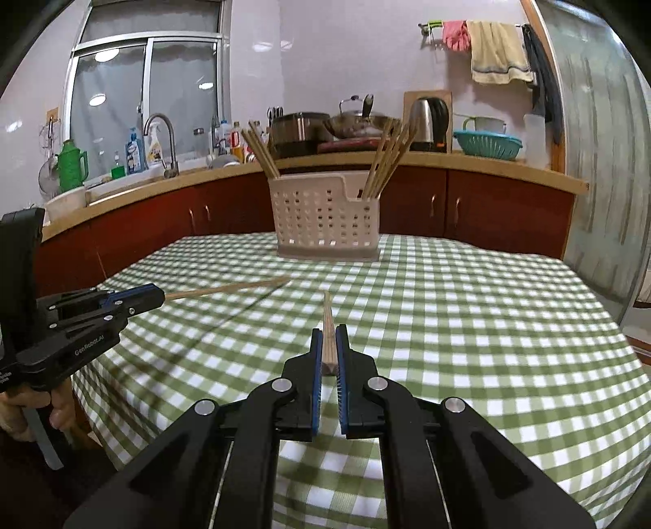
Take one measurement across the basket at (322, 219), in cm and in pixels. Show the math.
Real size ≈ 14.4 cm
Edges: (323, 172), (325, 259)
Apparent size = sqrt((325 - 323)^2 + (259 - 172)^2) = 87 px
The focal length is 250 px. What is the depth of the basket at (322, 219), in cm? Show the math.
Distance from the camera = focal length * real size / apparent size = 250 * 14.4 / 87 = 41.4 cm
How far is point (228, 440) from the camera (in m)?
0.058
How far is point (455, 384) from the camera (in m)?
0.175
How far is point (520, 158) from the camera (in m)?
0.723
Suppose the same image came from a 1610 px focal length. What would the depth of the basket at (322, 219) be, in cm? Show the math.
Distance from the camera = focal length * real size / apparent size = 1610 * 14.4 / 87 = 266.5 cm
